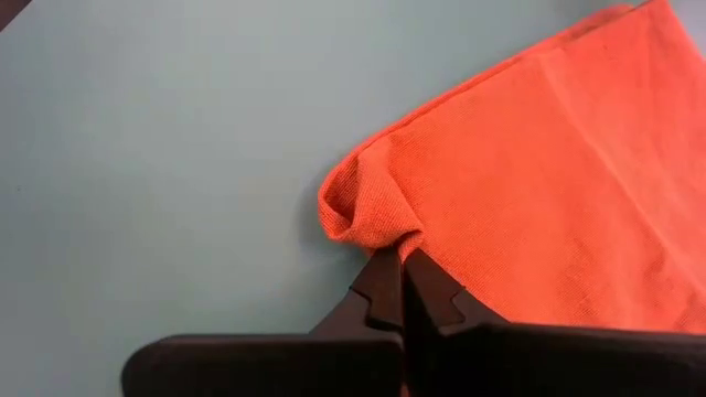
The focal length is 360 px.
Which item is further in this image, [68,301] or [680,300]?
[680,300]

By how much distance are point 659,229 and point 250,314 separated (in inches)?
7.48

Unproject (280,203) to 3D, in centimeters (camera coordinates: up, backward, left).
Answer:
(-0.1, -12.6, 2.7)

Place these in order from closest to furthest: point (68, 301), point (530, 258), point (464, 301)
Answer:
point (464, 301), point (68, 301), point (530, 258)

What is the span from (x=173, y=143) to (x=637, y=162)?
0.693 ft

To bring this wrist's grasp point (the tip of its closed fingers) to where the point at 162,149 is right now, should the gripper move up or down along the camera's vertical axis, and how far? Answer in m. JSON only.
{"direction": "up", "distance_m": 0.035}

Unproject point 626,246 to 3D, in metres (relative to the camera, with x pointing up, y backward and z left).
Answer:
(-0.021, -0.160, -0.123)

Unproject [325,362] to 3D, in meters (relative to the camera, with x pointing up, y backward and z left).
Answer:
(-0.015, -0.033, 0.003)

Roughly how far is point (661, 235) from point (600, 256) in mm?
41

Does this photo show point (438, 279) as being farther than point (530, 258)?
No

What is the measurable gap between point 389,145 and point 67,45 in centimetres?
11.8

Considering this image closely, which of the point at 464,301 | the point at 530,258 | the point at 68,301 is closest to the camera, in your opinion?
the point at 464,301

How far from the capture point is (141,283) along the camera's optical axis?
4.18 inches

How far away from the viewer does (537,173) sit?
159mm

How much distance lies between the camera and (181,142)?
0.396ft

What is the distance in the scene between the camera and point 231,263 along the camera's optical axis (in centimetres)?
11.3

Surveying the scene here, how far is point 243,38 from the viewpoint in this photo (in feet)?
0.463

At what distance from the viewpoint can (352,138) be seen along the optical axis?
14.5 centimetres

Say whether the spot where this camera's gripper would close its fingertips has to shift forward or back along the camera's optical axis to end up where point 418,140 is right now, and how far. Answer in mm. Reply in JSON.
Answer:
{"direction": "forward", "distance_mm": 40}

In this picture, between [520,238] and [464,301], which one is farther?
[520,238]

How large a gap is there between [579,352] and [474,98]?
0.143 metres

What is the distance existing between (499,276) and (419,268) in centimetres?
7.4

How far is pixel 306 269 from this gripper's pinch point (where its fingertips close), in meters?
0.031

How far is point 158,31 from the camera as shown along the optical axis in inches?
5.14

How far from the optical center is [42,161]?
0.108 m

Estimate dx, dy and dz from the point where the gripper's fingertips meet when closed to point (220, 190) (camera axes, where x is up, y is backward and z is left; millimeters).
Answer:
(22, -11, 57)

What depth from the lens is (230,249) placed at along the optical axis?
115mm
